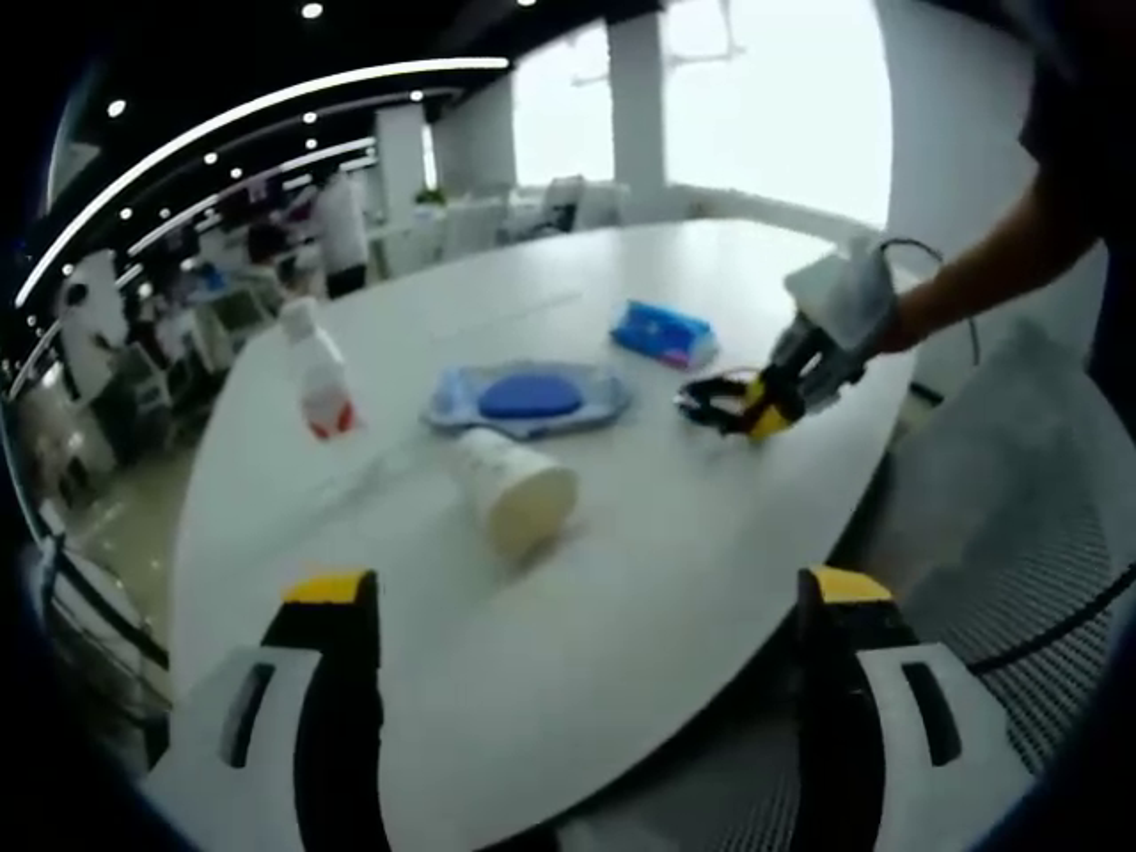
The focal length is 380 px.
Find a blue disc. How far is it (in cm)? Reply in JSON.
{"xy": [526, 394], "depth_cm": 38.9}
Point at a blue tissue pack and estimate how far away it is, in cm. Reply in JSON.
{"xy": [677, 338], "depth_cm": 47.2}
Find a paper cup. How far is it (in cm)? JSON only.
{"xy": [519, 489], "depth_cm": 22.4}
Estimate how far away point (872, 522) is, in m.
0.239
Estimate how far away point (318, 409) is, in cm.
24.5
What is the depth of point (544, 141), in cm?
329.9
